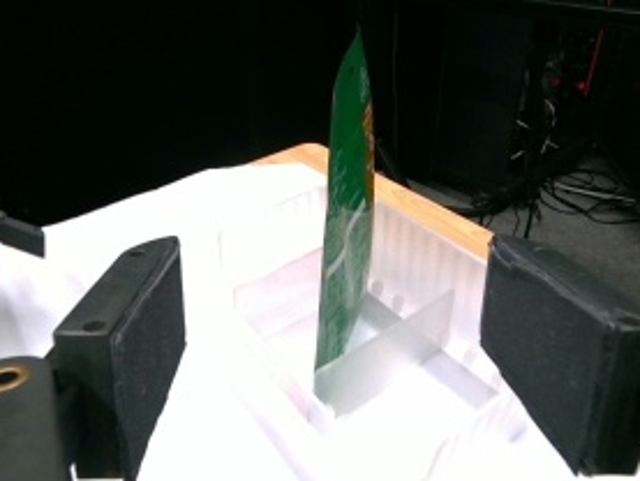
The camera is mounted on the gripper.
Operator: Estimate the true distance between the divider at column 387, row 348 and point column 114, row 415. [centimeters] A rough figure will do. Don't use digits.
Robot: twenty-nine centimetres
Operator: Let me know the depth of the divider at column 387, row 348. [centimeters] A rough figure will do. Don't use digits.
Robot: thirty-four centimetres
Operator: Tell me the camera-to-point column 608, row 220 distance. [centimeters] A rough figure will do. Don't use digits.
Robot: one hundred seventy-nine centimetres
